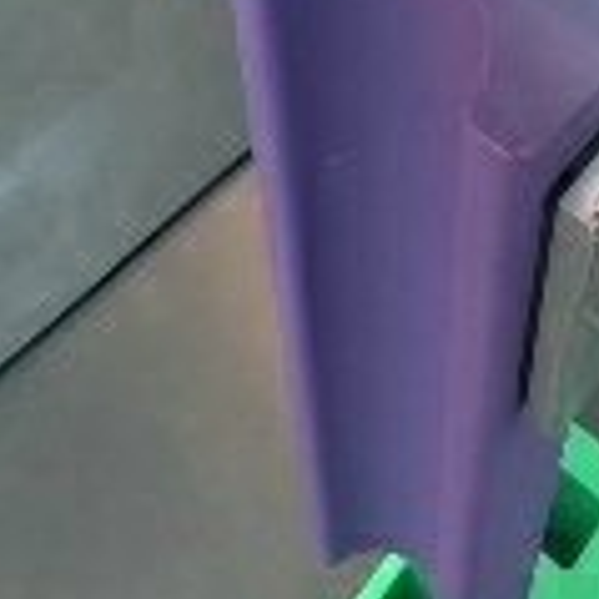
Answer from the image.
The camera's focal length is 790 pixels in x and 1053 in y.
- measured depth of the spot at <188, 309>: 530 mm.
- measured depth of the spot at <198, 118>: 588 mm.
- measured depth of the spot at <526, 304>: 119 mm.
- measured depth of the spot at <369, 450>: 198 mm.
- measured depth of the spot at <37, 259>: 541 mm.
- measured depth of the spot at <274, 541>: 429 mm.
